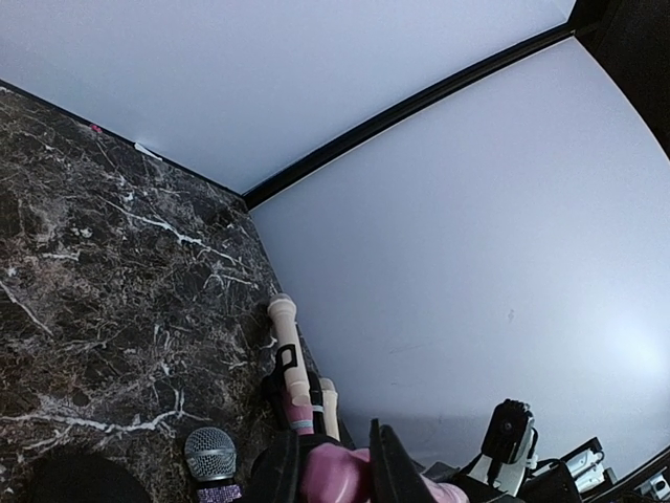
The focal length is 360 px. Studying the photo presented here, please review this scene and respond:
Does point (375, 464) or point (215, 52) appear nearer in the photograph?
point (375, 464)

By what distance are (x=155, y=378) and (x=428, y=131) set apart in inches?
28.11

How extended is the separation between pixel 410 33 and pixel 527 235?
45.7cm

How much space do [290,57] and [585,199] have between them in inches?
25.67

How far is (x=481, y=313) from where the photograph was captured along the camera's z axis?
2.215ft

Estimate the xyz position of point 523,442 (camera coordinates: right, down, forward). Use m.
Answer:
(0.166, 0.159, 0.241)

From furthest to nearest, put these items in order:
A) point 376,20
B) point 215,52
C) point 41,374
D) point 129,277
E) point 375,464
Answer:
point 376,20, point 215,52, point 129,277, point 41,374, point 375,464

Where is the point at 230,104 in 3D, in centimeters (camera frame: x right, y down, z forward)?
(-15.6, -24.3, 54.1)

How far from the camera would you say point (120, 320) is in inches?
12.26

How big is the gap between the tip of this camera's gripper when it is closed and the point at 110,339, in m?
0.284

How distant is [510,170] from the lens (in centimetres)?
68.7

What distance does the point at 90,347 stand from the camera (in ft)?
0.856

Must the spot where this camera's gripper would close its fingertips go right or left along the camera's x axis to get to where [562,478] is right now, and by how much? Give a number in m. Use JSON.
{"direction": "right", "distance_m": 0.226}

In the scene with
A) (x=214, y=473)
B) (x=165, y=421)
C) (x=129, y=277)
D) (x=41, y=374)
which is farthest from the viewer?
(x=129, y=277)

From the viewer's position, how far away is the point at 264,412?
452mm

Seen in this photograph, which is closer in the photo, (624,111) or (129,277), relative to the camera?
(129,277)

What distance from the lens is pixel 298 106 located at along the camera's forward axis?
628 millimetres

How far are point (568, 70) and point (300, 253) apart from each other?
0.799 meters

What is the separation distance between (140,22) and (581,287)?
0.870 m

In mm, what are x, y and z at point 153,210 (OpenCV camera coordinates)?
(-235, -58, 449)

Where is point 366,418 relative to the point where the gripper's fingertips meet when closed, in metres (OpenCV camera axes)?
(0.086, 0.304, 0.627)

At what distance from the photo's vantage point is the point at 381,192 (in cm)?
77.2

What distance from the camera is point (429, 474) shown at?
0.251 m

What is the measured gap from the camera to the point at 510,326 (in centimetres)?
65.2

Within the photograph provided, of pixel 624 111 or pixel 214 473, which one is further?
pixel 624 111

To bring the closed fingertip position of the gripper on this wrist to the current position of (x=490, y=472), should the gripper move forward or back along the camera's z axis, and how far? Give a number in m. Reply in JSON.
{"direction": "forward", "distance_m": 0.158}

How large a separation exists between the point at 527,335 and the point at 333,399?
1.342 ft
